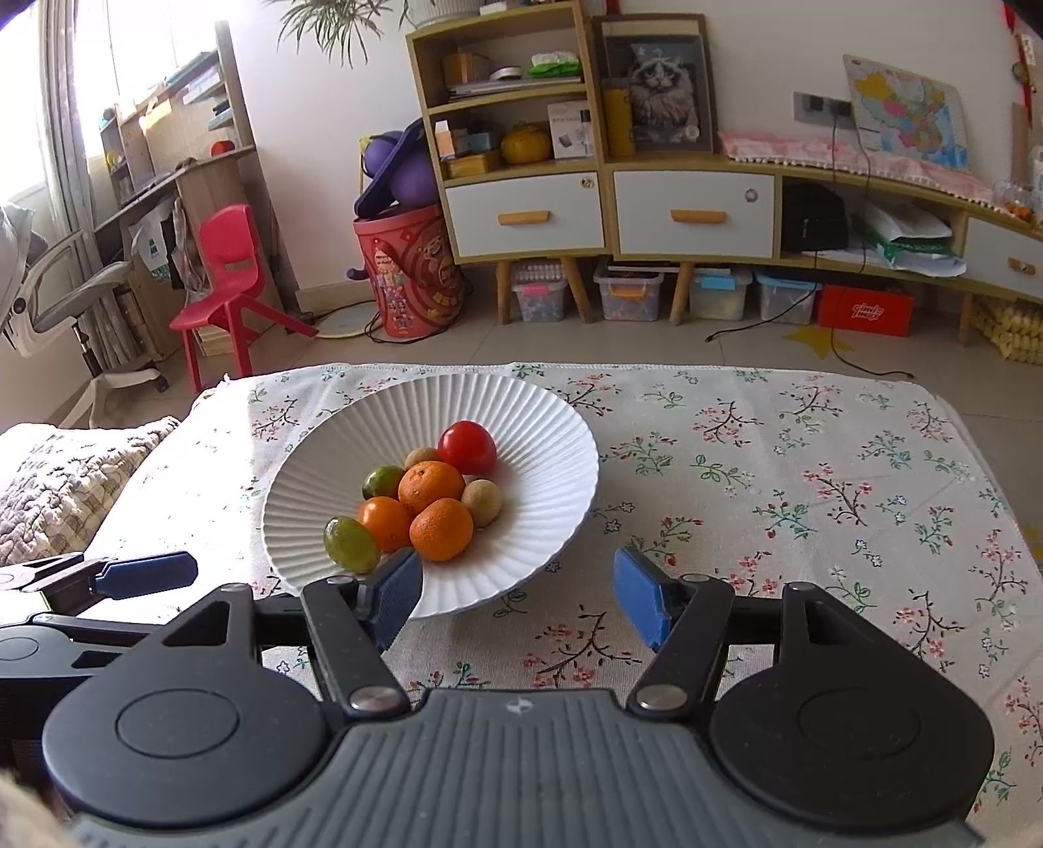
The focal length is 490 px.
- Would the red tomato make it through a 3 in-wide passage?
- Yes.
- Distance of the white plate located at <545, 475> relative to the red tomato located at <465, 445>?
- About 2.1 in, straight-line.
